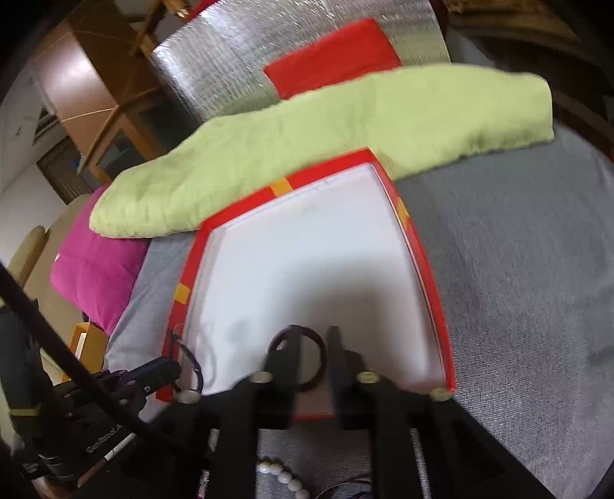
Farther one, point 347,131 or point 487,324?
point 347,131
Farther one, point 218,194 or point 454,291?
point 218,194
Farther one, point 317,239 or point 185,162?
point 185,162
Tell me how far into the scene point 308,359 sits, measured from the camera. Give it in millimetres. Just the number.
164
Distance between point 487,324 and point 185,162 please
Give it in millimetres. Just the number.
512
